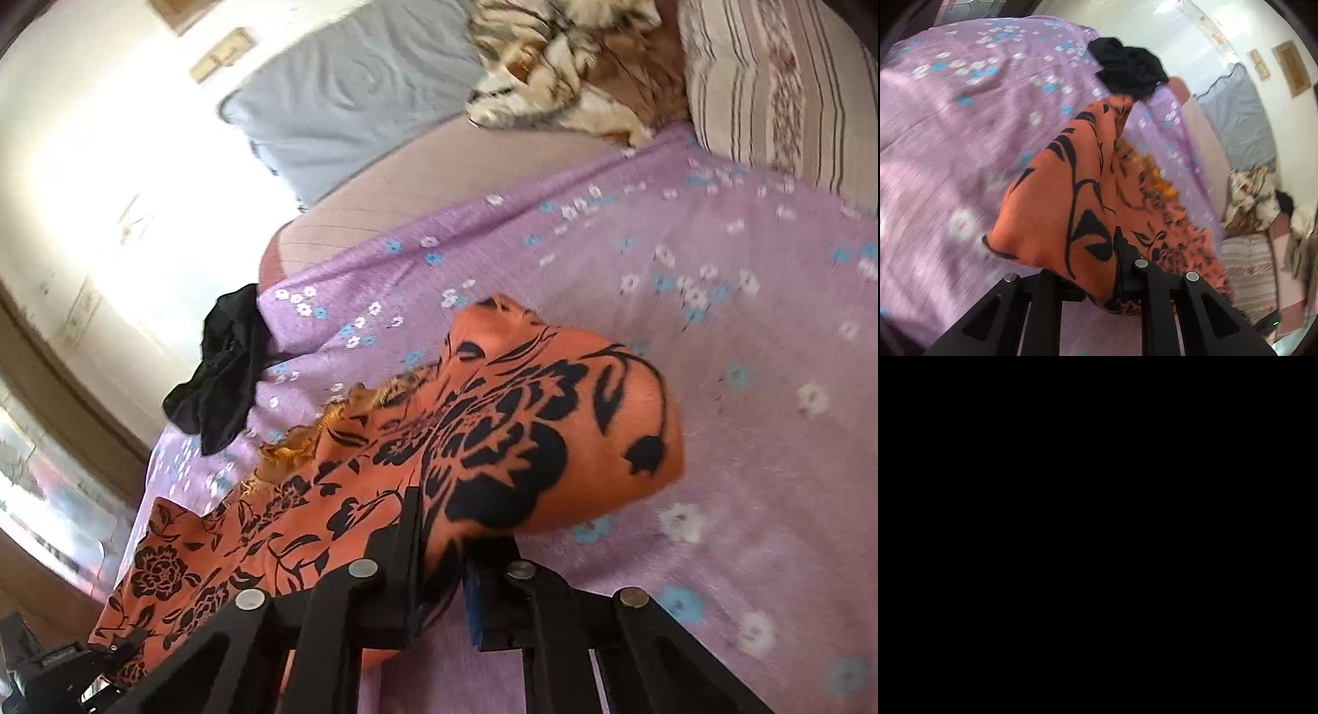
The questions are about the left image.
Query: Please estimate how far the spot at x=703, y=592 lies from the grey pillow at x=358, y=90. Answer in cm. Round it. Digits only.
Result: 81
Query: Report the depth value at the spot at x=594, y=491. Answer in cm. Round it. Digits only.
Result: 8
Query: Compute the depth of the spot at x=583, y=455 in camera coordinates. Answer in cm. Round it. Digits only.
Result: 8
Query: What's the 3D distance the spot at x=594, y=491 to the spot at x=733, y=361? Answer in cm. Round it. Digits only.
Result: 19
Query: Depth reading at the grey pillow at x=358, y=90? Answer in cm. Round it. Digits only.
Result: 56
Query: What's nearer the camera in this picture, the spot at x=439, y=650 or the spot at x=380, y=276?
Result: spot at x=439, y=650
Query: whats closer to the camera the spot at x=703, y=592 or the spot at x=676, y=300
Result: spot at x=703, y=592
